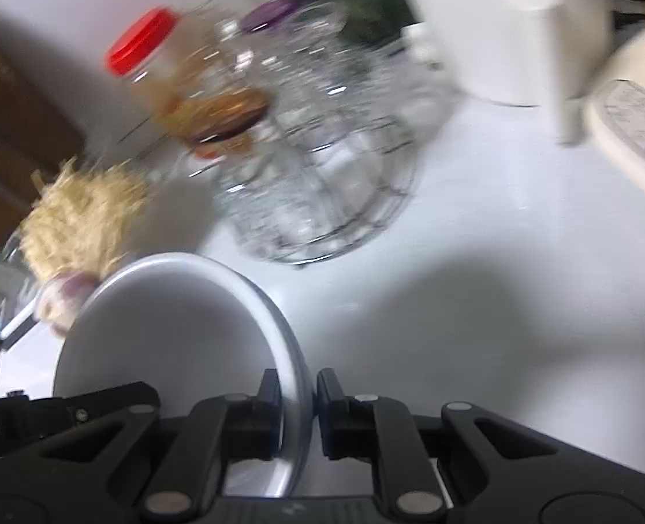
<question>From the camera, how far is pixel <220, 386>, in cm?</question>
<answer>17.2 cm.</answer>
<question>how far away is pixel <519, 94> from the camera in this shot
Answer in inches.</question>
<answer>11.6 in.</answer>
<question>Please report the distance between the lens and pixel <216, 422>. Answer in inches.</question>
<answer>3.3 in.</answer>
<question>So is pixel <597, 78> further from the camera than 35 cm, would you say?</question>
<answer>No.</answer>
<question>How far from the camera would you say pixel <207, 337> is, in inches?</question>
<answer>6.6 in.</answer>
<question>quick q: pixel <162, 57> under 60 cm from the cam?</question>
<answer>Yes.</answer>
